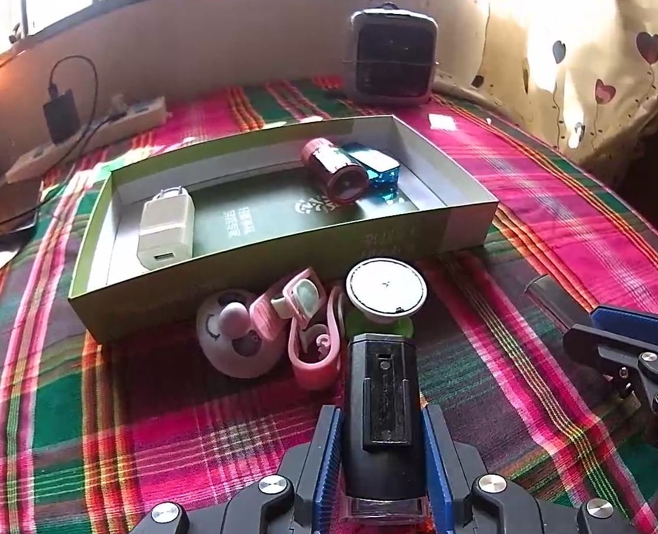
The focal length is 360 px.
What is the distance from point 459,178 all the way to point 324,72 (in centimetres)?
45.0

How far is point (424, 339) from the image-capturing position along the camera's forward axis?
167mm

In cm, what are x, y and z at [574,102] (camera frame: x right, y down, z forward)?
(40.4, -30.9, 47.0)

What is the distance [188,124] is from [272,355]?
0.37 m

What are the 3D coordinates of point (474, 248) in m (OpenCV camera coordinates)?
(0.093, -0.014, 0.219)

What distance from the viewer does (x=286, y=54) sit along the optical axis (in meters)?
0.53

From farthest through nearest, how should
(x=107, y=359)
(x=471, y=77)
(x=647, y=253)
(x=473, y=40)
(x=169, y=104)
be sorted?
(x=471, y=77) → (x=473, y=40) → (x=169, y=104) → (x=647, y=253) → (x=107, y=359)

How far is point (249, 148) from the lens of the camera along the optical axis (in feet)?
0.91

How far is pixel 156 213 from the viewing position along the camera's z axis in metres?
0.20

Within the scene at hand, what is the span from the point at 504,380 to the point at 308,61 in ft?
1.91

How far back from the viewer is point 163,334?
0.558ft

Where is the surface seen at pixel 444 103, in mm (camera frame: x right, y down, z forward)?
(164, -255, 487)

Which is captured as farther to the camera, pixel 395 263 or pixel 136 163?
pixel 136 163

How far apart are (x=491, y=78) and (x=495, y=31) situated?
10.1 centimetres

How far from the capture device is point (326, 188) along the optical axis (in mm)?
235

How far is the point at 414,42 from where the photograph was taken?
0.38m

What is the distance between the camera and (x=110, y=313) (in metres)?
0.15

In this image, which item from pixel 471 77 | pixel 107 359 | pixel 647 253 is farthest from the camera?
pixel 471 77

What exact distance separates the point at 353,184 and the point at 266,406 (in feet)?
0.51

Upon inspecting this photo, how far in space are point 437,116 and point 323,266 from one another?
0.34m

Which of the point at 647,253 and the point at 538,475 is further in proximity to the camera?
the point at 647,253

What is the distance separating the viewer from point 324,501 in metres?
0.07

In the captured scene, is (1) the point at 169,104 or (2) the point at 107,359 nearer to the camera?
(2) the point at 107,359
